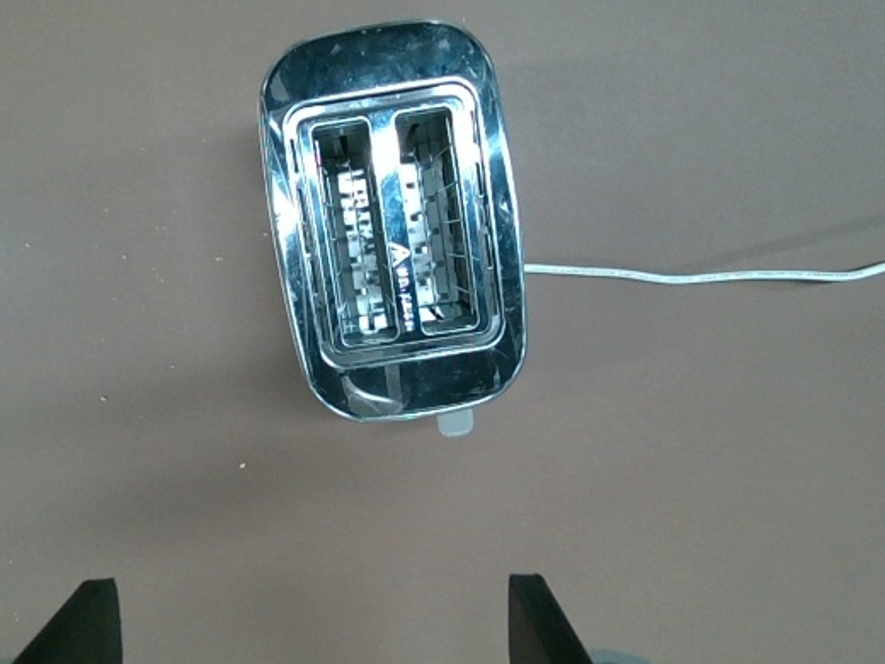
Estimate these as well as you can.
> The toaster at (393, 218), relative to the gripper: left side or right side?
To reach the toaster at (393, 218), the hand has to go right.
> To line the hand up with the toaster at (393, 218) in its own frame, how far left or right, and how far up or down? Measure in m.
The alignment correction needed for the toaster at (393, 218) in the end effector's frame is 0.036 m to the right and 0.111 m up.
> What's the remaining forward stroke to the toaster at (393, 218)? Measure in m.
The forward distance from the fingertips along the approach axis to the toaster at (393, 218) is 0.267 m.
